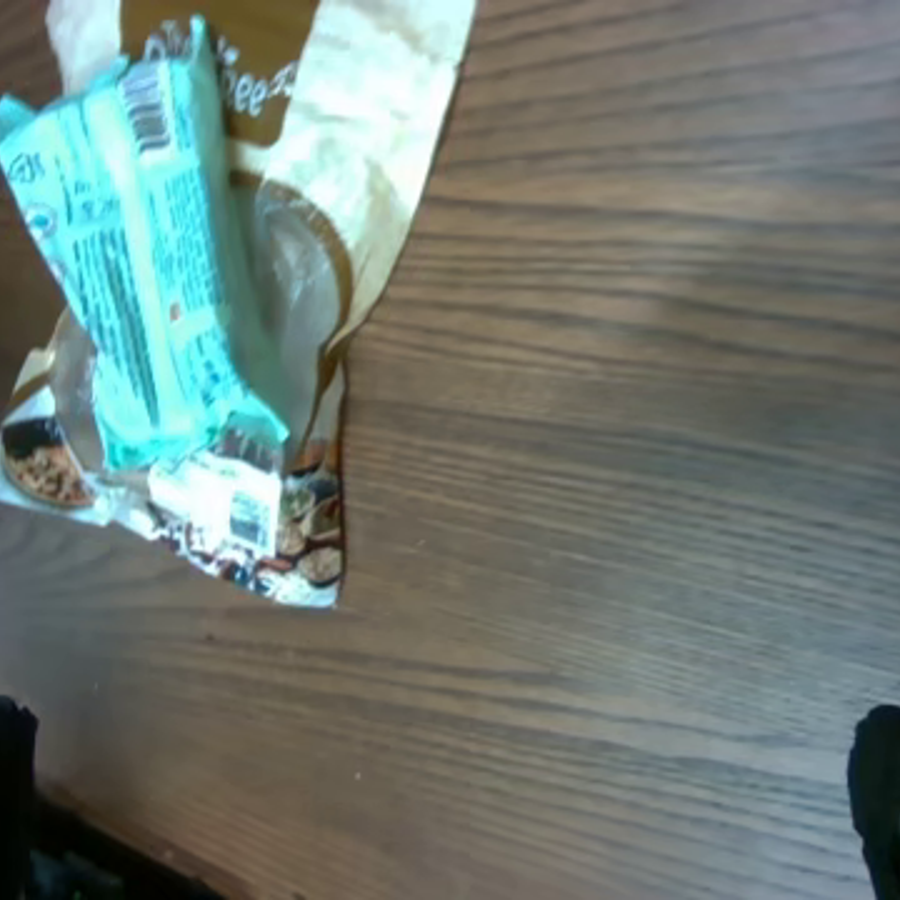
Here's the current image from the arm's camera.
(1) If you push the teal tissue packet at column 111, row 158 sideways from its left side, as seen from the camera, does it move away from the gripper or toward the gripper?
Solution: Toward the gripper
(2) If this photo were flipped left to right, which half would the teal tissue packet at column 111, row 158 appear in, right or left?
Solution: Right
(3) For someone behind the camera facing the same way, is the barcode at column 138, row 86 on their left-hand side?
Solution: Yes
